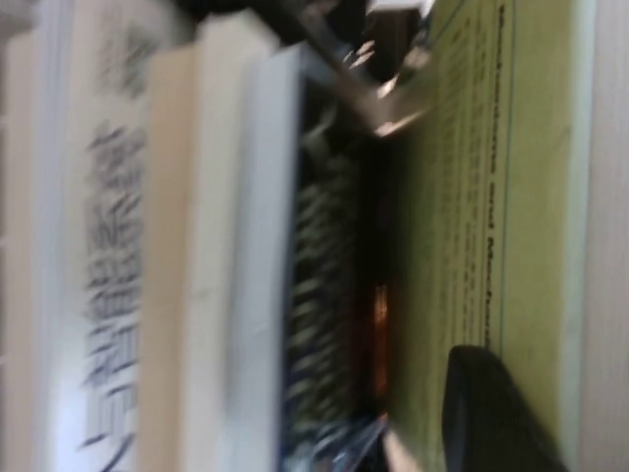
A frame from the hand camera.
the surface at 583,383 depth value: 9 cm
